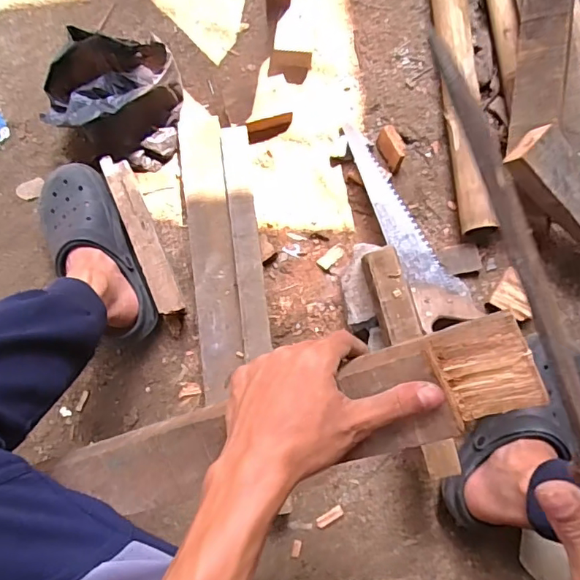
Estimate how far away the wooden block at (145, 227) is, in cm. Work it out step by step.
Edge pixels: (110, 158), (173, 314)
Real size: about 24.4 cm
Size in pixels = sqrt((173 - 110)^2 + (314 - 158)^2) = 168 px
Focal length: about 510 px
Depth = focal length * real size / size in pixels = 510 * 24.4 / 168 = 74.1 cm
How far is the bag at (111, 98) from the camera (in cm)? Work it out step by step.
Edge pixels: (152, 35), (152, 171)
Real size: about 20.0 cm
Size in pixels = 171 - 35 = 136 px
Depth = focal length * real size / size in pixels = 510 * 20.0 / 136 = 75.0 cm
